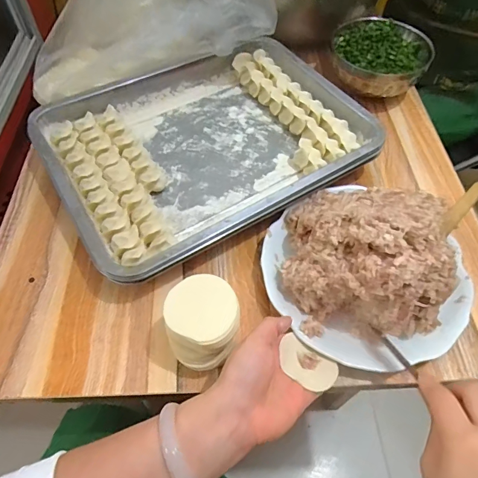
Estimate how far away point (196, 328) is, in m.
0.339
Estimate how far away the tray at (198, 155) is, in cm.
52.3
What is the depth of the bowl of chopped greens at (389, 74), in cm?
61.5
